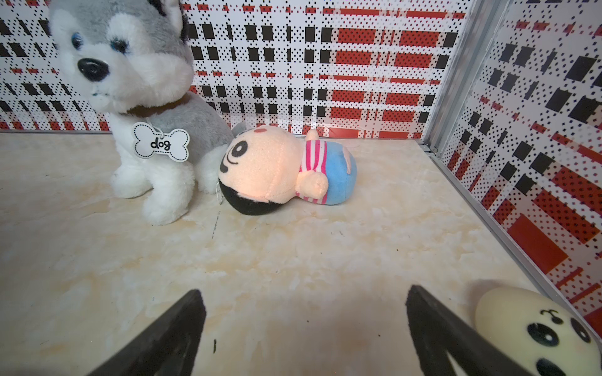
For this photo, is pixel [216, 190] or the boy doll @ [280, 169] closer to the camera? Answer in JSON.
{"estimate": "boy doll @ [280, 169]"}
Give me the depth of the husky plush @ [146, 97]. [inches] Roughly is fine. Answer in JSON.
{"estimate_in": 8}
I'd like the distance from the camera to pixel [495, 167]. [inches] Roughly is fine. Answer in JSON.
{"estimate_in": 13}
What's the distance from my viewpoint to the cream ball toy @ [534, 329]? [inches] Roughly is fine. Answer in JSON.
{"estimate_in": 6}
3in — is pixel [390, 348] closer than that to the camera? Answer in JSON.
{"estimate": false}
Please determine whether pixel [315, 317] is closer to the camera than pixel [173, 76]. Answer in JSON.
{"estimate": true}
